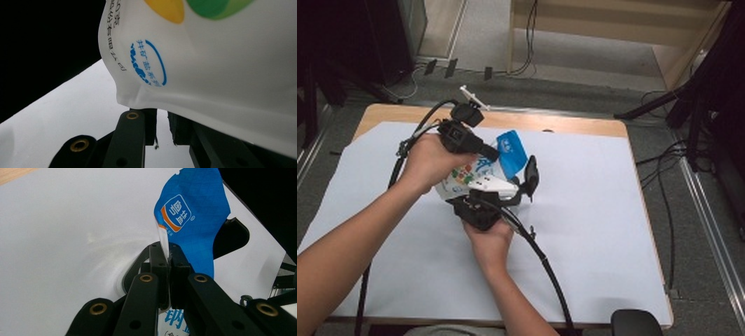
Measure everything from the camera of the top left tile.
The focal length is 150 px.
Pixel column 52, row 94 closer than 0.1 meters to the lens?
No
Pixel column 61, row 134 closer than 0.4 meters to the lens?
Yes
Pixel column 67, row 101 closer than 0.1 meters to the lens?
No
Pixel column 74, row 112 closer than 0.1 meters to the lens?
No
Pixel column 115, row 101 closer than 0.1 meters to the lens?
No
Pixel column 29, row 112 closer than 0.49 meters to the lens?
Yes
